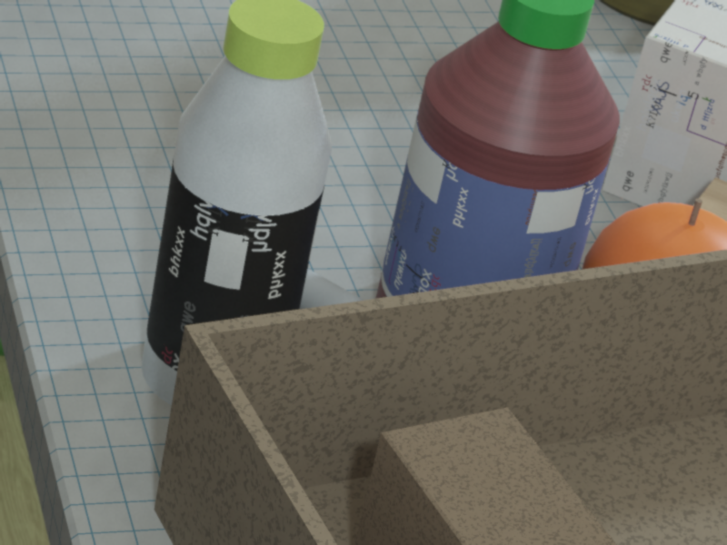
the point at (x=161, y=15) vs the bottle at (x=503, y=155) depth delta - 22 cm
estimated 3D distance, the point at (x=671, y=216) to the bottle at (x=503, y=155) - 8 cm
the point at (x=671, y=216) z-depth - 83 cm
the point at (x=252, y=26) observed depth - 72 cm
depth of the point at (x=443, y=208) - 80 cm
